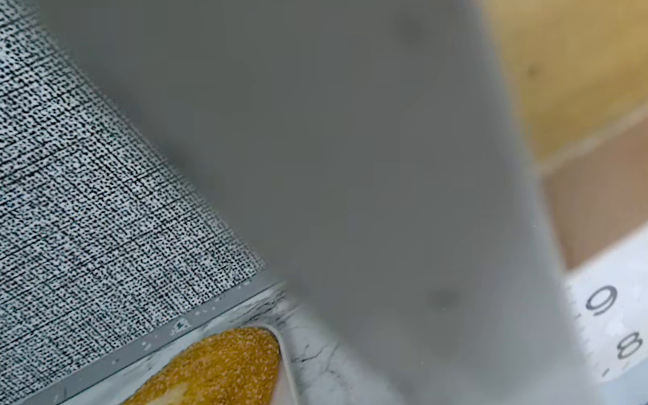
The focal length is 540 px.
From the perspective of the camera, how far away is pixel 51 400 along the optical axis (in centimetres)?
57.8

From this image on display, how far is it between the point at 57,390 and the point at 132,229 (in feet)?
0.511

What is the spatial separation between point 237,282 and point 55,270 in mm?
130

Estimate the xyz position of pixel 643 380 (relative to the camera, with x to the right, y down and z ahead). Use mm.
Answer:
(102, 56, 159)

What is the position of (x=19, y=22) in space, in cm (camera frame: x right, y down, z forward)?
(-17.6, -10.9, 41.3)

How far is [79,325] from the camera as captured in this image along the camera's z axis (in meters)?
0.565

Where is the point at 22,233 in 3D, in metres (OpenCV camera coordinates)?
(-0.207, 0.016, 0.509)

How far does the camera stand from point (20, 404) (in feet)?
1.955

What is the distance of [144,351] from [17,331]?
0.301 feet

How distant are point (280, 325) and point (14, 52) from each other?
246mm

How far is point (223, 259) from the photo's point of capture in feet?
1.786

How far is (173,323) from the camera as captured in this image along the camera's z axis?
56.7 centimetres

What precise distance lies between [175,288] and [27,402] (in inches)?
5.76

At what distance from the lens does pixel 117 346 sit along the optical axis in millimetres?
580

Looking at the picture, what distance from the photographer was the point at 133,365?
0.552m

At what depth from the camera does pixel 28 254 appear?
0.522m

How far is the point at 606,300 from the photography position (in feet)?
0.459
